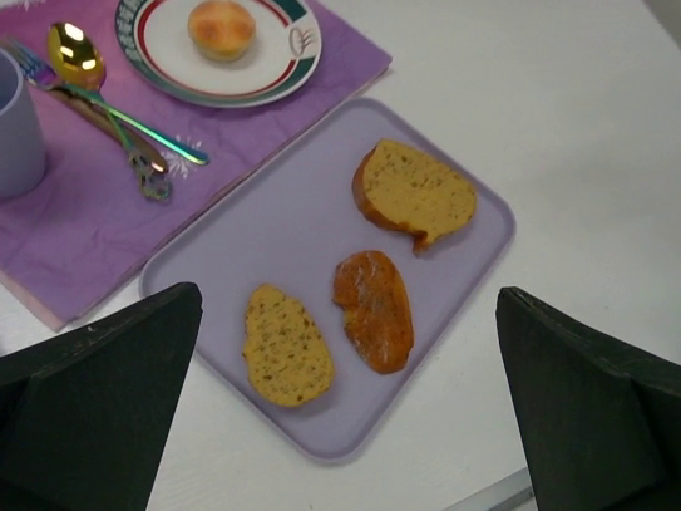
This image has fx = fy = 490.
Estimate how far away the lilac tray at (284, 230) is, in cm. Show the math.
Real span ≈ 21.8 cm
Edge pixels: (246, 182), (428, 349)
Span in pixels = sqrt((428 - 246)^2 + (349 - 182)^2) = 247 px
Depth = focal length * real span / span in pixels = 490 * 21.8 / 247 = 43.2 cm
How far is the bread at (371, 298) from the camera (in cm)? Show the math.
Real span ≈ 10.3 cm
Edge pixels: (355, 253), (397, 370)
Span in pixels = sqrt((397 - 355)^2 + (370 - 253)^2) = 124 px
Depth = focal length * real span / span in pixels = 490 * 10.3 / 124 = 40.7 cm
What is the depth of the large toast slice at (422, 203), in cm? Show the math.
Real span ≈ 10.9 cm
Edge pixels: (363, 161), (458, 228)
Span in pixels = sqrt((458 - 363)^2 + (228 - 161)^2) = 116 px
Depth = focal length * real span / span in pixels = 490 * 10.9 / 116 = 46.0 cm
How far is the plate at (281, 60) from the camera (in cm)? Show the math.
Real span ≈ 19.7 cm
Edge pixels: (116, 18), (320, 52)
Span in pixels = sqrt((320 - 116)^2 + (52 - 18)^2) = 207 px
Depth = focal length * real span / span in pixels = 490 * 19.7 / 207 = 46.6 cm
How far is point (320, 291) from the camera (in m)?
0.417
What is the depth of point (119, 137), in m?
0.427
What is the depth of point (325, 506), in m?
0.352
